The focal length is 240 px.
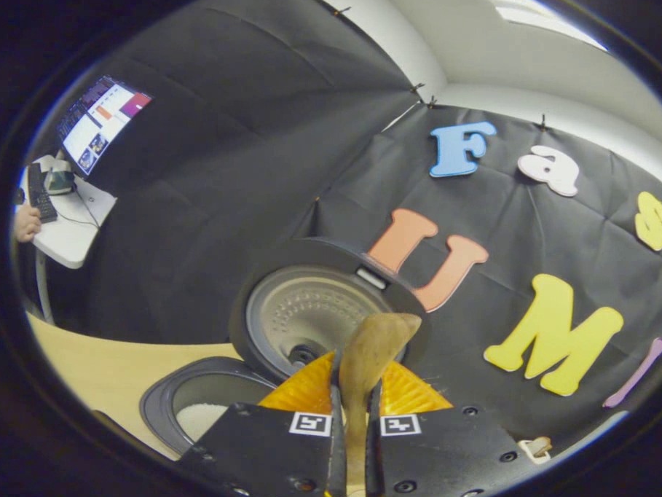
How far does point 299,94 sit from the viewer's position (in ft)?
2.668

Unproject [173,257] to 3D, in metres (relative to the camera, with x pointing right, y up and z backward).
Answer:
(-0.603, -0.026, -0.774)

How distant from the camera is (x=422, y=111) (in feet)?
3.481

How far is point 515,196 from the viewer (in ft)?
1.949

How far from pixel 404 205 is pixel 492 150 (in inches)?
18.47

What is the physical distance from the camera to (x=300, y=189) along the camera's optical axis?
0.869m

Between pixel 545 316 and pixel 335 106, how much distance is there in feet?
3.768

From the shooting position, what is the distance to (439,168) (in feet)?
2.672

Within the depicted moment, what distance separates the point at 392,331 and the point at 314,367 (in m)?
0.051

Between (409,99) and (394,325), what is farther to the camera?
(409,99)

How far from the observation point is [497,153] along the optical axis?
0.700m

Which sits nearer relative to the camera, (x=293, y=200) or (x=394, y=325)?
(x=394, y=325)

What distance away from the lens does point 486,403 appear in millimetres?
372

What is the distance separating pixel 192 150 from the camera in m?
0.740

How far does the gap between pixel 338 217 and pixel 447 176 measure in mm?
442

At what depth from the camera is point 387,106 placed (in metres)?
1.005

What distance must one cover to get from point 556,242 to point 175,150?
1339 millimetres

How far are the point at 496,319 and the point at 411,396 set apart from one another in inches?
22.38

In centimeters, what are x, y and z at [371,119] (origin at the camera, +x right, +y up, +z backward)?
(17.0, 68.7, -96.8)

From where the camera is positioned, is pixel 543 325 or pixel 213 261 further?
pixel 213 261

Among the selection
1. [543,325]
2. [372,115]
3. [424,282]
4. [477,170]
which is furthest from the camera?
[372,115]

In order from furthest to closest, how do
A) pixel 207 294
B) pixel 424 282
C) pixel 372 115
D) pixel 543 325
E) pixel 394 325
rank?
pixel 372 115 > pixel 207 294 > pixel 424 282 > pixel 543 325 > pixel 394 325

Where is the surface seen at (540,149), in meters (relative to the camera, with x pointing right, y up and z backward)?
(0.798, 0.470, -0.592)
